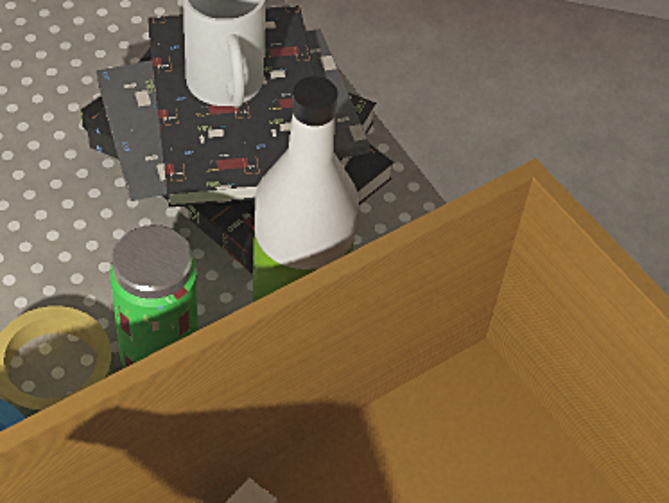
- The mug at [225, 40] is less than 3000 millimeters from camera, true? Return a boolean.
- True
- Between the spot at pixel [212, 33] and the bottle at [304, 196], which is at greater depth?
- The spot at pixel [212, 33].
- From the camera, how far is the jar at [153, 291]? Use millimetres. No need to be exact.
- 966 millimeters.
